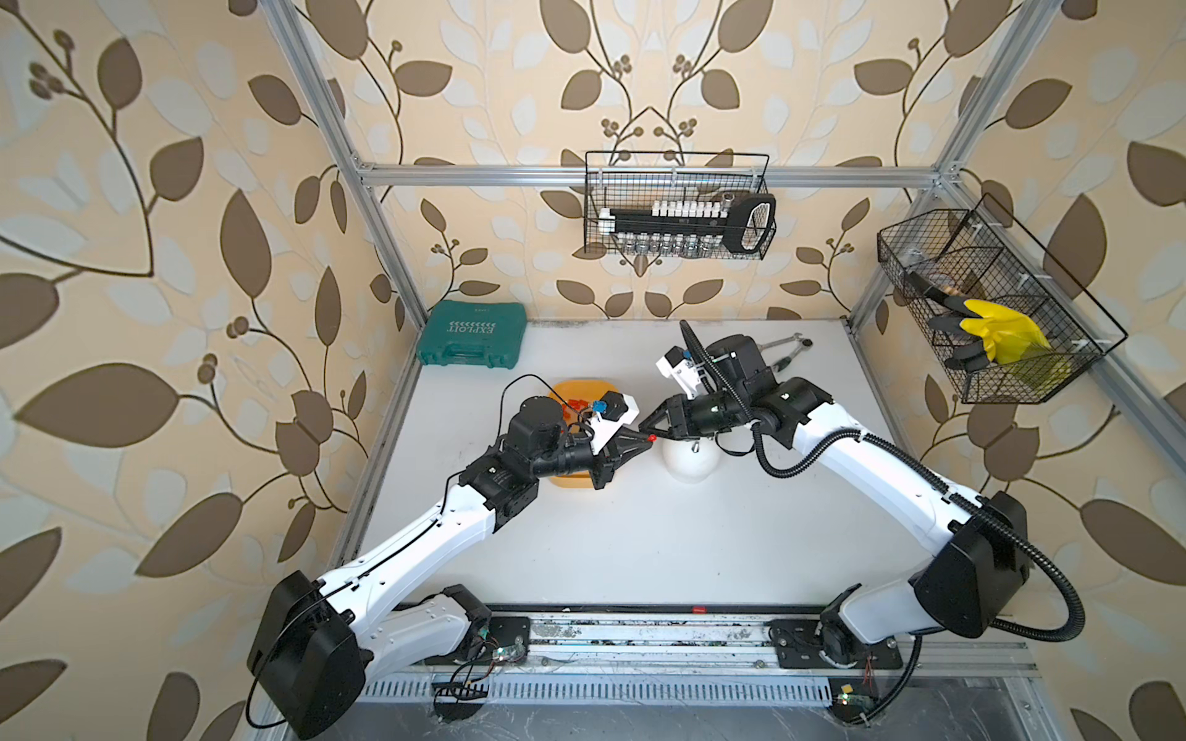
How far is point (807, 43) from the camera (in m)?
0.772
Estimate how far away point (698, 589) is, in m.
0.865
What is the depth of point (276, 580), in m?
0.747
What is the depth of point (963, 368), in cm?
64.9
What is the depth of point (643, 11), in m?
0.742
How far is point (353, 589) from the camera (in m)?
0.430
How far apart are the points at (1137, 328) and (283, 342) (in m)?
1.248
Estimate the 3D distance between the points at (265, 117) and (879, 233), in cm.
108.3
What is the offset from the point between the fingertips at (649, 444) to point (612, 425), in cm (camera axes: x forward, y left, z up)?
-8.9, 5.8, 4.0
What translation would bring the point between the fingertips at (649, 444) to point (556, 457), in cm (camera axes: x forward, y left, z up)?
-8.3, 13.4, -0.5
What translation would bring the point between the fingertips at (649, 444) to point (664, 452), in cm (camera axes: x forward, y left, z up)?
20.8, -4.7, -5.3
